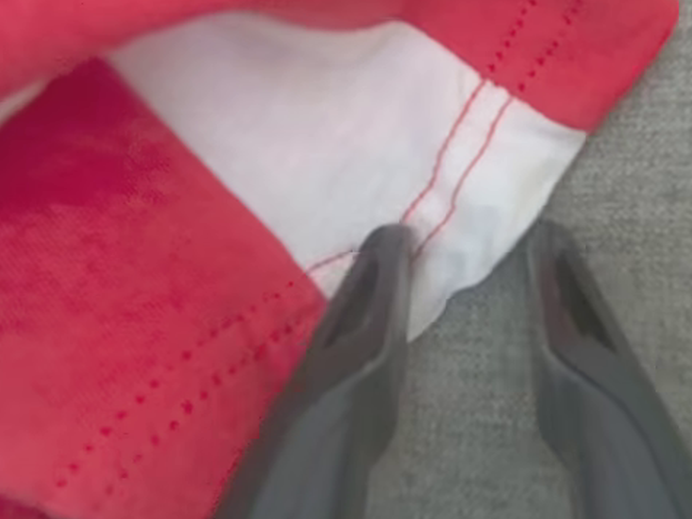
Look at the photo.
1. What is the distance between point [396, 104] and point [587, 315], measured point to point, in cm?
4.3 cm
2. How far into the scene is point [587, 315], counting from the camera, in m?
0.077 m
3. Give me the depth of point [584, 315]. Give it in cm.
7.7 cm
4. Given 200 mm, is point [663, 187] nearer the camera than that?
yes
